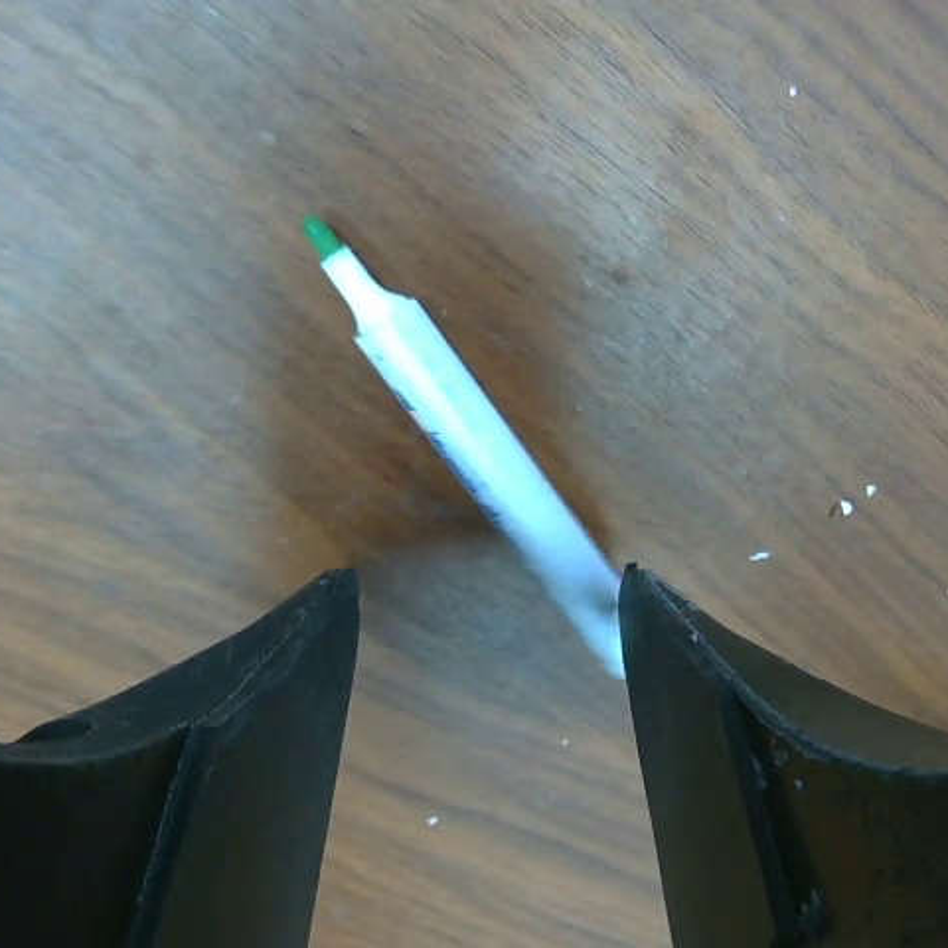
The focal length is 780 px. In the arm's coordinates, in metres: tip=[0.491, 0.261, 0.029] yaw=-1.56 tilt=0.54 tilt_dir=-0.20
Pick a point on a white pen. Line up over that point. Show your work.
White pen: pixel (401, 340)
Spot straight below the gripper: (481, 561)
Error right in the picture ≈ -0.015 m
Error up in the picture ≈ 0.045 m
Picture right, in the arm's axes = (cos(yaw), sin(yaw)) = (cos(-1.56), sin(-1.56)) = (0.011, -1.000)
Picture up, in the arm's axes = (-sin(yaw), cos(yaw)) = (1.000, 0.011)
Move = error right × picture right + error up × picture up = -0.015 × (0.011, -1.000) + 0.045 × (1.000, 0.011) = (0.045, 0.015) m
Target = tip + move = (0.491, 0.261) + (0.045, 0.015) = (0.536, 0.276) m
Length of the move = √(0.045² + 0.015²) = 0.047 m
Lined up to begin with (within 0.02 m)? 0.047 ≥ 0.02, so no
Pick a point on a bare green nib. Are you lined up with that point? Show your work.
Bare green nib: pixel (326, 241)
Spot straight below the gripper: (481, 561)
Error right in the picture ≈ -0.026 m
Error up in the picture ≈ 0.062 m
Picture right, in the arm's axes = (cos(yaw), sin(yaw)) = (cos(-1.56), sin(-1.56)) = (0.011, -1.000)
Picture up, in the arm's axes = (-sin(yaw), cos(yaw)) = (1.000, 0.011)
Move = error right × picture right + error up × picture up = -0.026 × (0.011, -1.000) + 0.062 × (1.000, 0.011) = (0.062, 0.027) m
Target = tip + move = (0.491, 0.261) + (0.062, 0.027) = (0.553, 0.288) m
Length of the move = √(0.062² + 0.027²) = 0.068 m
Lined up (within 0.02 m)? 0.068 ≥ 0.02, so no
